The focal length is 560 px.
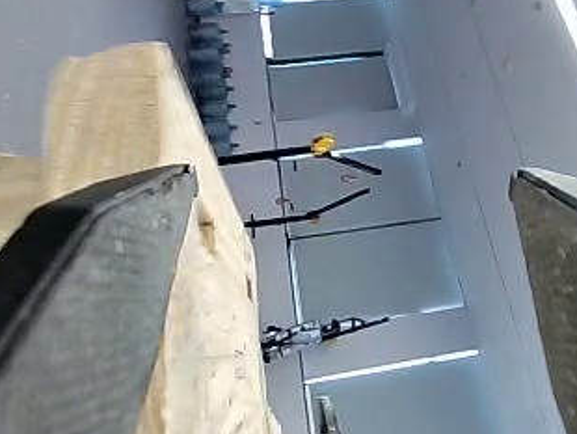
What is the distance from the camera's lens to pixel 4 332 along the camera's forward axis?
0.196 ft

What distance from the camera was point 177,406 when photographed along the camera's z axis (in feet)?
0.398

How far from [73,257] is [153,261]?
23 millimetres

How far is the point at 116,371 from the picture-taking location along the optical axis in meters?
0.078

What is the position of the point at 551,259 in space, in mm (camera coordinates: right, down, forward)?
(38, 6, 79)

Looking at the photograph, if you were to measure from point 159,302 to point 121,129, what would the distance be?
6.4 cm

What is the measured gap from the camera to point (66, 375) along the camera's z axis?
0.219 ft

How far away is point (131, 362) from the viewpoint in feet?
0.273

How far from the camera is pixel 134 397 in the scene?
8.5cm

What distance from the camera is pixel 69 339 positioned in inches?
2.65

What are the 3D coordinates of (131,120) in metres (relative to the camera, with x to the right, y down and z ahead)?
(-0.038, -0.024, 0.143)

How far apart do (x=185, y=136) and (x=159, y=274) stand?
6.9 centimetres

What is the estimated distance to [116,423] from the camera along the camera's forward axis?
0.079 metres

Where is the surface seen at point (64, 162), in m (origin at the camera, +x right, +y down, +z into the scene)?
(-0.052, -0.013, 0.140)

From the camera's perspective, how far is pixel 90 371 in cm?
7.2
